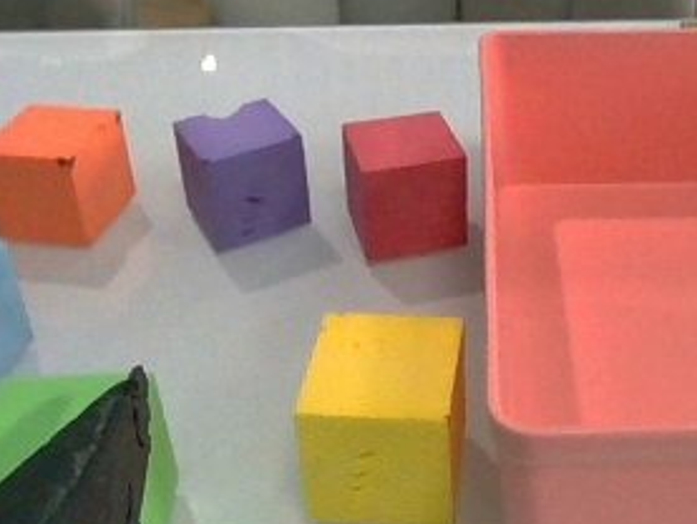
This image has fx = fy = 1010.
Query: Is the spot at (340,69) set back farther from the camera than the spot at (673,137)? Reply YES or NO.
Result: YES
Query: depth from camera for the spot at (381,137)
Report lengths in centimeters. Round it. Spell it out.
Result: fifty-seven centimetres
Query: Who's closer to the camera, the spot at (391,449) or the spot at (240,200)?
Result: the spot at (391,449)
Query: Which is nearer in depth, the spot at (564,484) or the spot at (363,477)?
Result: the spot at (564,484)
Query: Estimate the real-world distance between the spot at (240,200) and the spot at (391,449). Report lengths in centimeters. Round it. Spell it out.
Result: twenty-three centimetres
